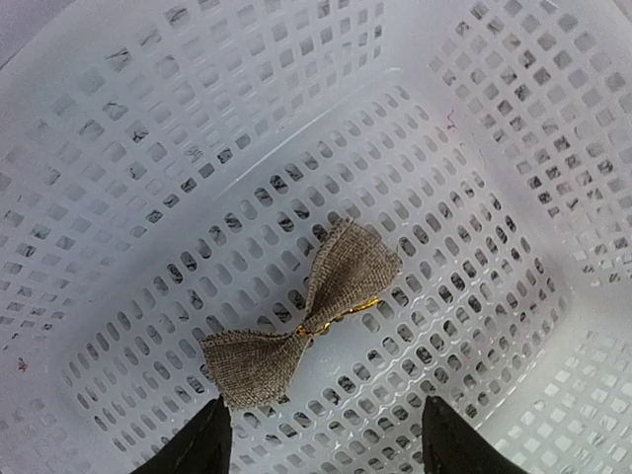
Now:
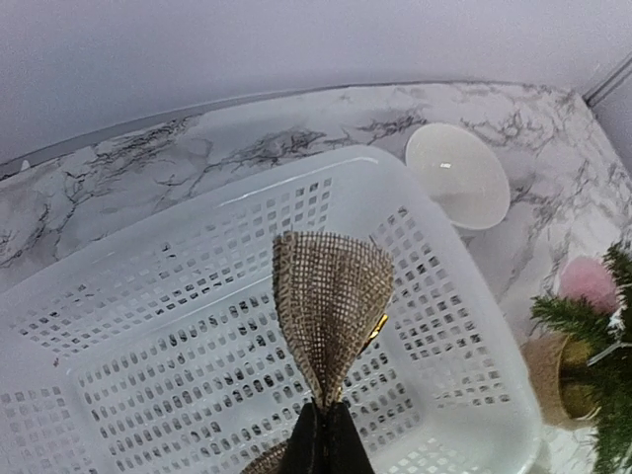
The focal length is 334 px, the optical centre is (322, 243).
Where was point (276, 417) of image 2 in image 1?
[373, 355]
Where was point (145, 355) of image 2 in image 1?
[140, 313]
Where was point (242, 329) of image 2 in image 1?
[285, 222]
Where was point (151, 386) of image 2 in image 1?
[162, 359]
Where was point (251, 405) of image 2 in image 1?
[330, 346]
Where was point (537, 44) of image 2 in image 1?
out of view
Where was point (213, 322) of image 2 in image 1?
[234, 224]
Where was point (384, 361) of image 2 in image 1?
[512, 228]
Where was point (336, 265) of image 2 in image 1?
moved
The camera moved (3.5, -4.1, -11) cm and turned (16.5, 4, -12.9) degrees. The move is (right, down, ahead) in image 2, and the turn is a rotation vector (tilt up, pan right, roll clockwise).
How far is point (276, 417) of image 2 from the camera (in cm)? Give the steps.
Match in image 1: (373, 355)
Lens distortion: too large to triangulate
Depth by eye ≈ 24.6 cm
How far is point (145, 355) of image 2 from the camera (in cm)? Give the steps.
Match in image 1: (140, 313)
Lens distortion: too large to triangulate
Depth by eye ≈ 23.8 cm
